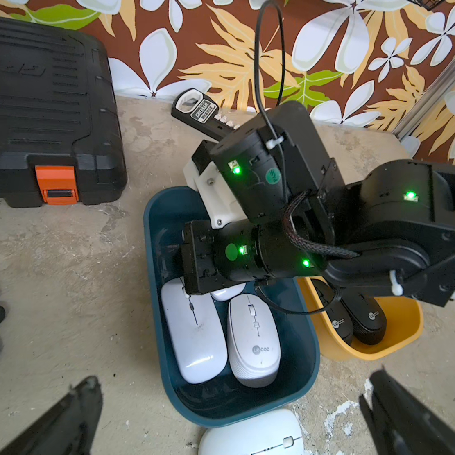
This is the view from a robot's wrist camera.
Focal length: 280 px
Where does the blue bin near (217, 402) lie vertically with respect to the gripper's line of approach, according to the wrist camera? Use inches.
=> down: 7.4 inches
quick check: the blue bin near (217, 402) left or right of the tool tip
=> left
Along the tool's pointing axis, how far past the tip is the yellow bin near (403, 310)? Use inches.
=> approx. 9.5 inches
Advance the TCP 3 inches along its approach direction: would it remain short of the blue bin near (217, 402)?
=> yes
